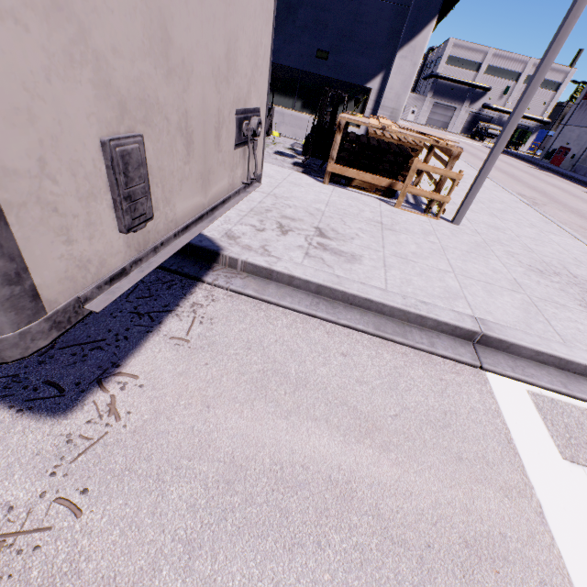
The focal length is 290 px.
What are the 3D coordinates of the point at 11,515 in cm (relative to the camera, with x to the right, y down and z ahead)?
(-164, 129, 171)

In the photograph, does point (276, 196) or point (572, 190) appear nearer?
point (276, 196)

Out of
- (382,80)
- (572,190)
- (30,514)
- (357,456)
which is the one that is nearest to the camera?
(30,514)

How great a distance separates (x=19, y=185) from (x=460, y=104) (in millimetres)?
83627

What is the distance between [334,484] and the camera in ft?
7.22

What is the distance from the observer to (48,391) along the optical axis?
2.31 m

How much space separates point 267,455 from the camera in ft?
7.44

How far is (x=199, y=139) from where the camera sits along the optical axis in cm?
164

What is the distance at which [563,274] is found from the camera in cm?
616

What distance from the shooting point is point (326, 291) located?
3.94 m

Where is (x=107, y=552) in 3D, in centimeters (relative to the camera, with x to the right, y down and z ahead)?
(-105, 147, 167)

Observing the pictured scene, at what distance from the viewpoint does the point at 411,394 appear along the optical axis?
10.0ft

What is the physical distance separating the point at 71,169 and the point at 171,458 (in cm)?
198

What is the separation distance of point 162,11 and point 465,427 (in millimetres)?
3684

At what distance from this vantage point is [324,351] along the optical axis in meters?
3.28

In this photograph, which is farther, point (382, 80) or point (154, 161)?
point (382, 80)

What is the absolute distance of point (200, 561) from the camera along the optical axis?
1.71 metres

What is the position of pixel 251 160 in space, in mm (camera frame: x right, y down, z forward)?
(-362, -1150, 2547)

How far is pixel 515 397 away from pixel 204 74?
420 centimetres

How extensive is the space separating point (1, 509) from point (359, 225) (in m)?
5.87

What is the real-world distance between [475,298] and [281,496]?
398 cm

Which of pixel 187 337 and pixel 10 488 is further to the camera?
pixel 187 337

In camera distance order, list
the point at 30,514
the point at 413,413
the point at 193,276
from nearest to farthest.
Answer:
the point at 30,514, the point at 413,413, the point at 193,276
